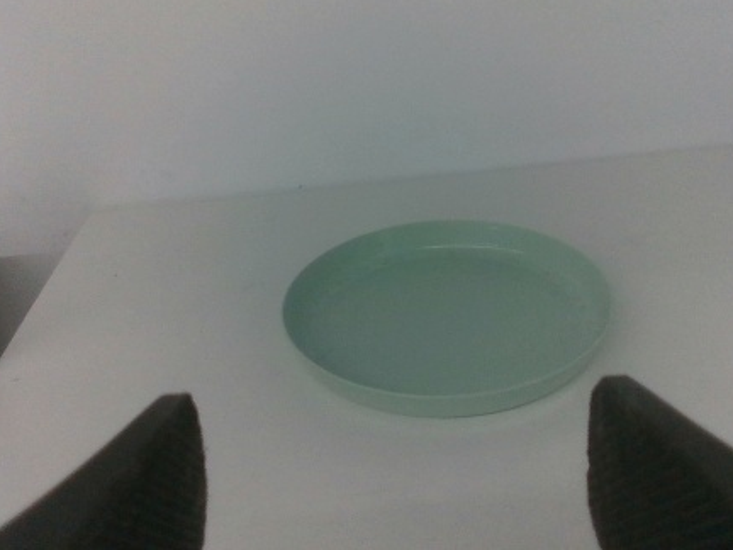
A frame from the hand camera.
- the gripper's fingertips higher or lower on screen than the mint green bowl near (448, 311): lower
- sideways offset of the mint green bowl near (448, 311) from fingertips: 4.2 cm to the right
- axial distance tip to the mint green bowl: 32.0 cm
